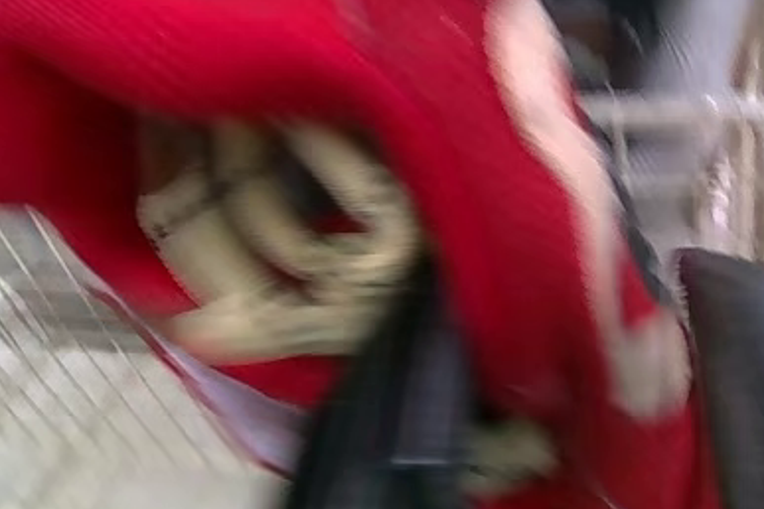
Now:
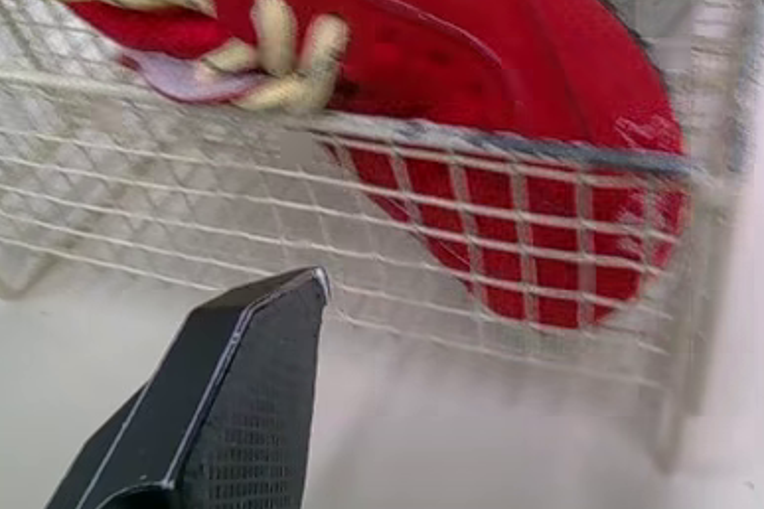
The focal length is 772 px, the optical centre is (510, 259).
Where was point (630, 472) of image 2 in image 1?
out of view
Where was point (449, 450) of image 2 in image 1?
out of view
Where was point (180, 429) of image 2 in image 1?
on the gripper
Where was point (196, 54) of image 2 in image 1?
moved
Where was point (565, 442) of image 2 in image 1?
out of view
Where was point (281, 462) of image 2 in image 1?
on the gripper
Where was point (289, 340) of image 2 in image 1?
on the gripper
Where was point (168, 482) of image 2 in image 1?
on the gripper
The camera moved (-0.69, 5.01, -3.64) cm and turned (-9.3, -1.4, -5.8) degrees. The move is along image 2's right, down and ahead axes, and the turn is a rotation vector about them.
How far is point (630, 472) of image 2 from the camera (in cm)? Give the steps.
Match in image 1: out of view, so can't triangulate
Depth ≈ 21.1 cm
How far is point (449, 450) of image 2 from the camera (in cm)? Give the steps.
Match in image 1: out of view, so can't triangulate
Depth ≈ 22.0 cm
